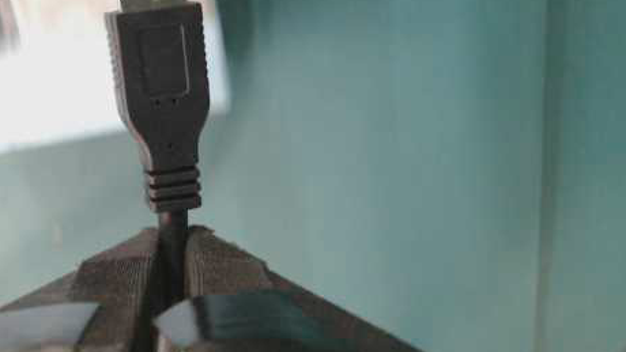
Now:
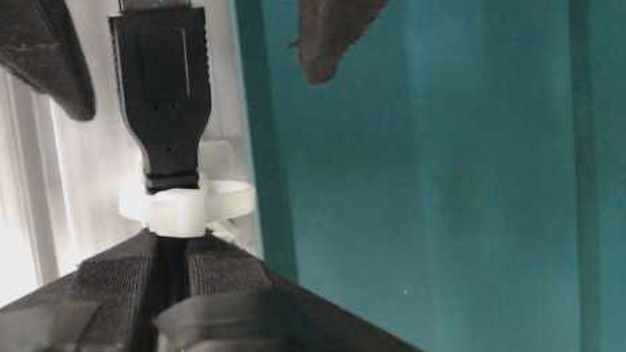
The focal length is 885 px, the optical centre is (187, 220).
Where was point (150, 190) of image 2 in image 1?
moved
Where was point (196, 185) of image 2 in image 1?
moved
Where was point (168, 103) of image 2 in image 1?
moved
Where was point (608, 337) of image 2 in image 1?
out of view
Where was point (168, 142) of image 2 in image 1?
moved
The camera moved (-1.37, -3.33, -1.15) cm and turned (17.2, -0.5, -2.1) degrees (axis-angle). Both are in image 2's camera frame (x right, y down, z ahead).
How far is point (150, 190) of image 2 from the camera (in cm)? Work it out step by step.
Match in image 1: it moved, so can't triangulate
Depth ~ 14.6 cm
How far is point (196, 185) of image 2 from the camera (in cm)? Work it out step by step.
Match in image 1: it moved, so can't triangulate
Depth ~ 14.7 cm
